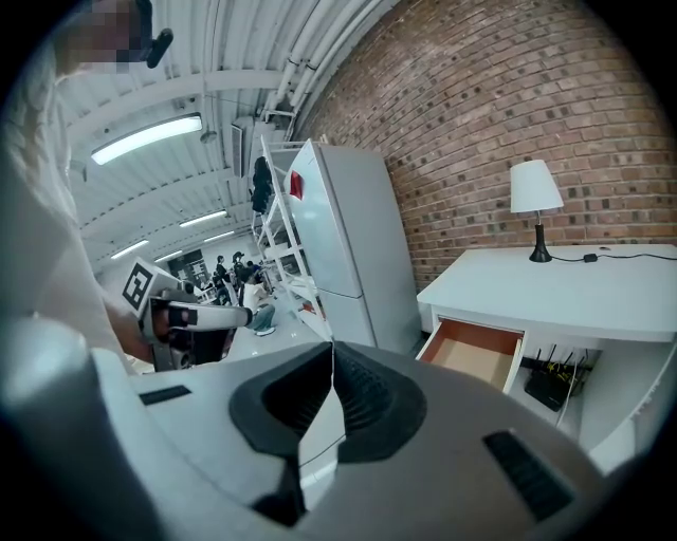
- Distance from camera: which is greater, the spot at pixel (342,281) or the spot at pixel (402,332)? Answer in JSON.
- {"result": "spot at pixel (402,332)"}
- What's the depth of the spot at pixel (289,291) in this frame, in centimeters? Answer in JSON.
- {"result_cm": 215.5}
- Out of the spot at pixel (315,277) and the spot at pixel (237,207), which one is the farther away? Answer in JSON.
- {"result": "spot at pixel (237,207)"}
